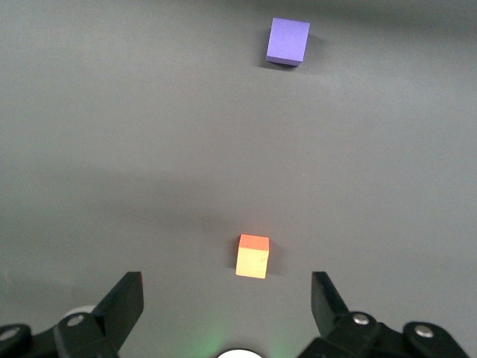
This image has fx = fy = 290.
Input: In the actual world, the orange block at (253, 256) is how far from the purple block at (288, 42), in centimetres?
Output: approx 39.6 centimetres
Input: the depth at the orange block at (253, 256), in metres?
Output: The orange block at (253, 256) sits about 0.574 metres away.
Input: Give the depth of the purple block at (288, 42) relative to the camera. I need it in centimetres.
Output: Close to 47.8 centimetres.
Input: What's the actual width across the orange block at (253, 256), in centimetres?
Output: I'd put it at 6.1 centimetres.
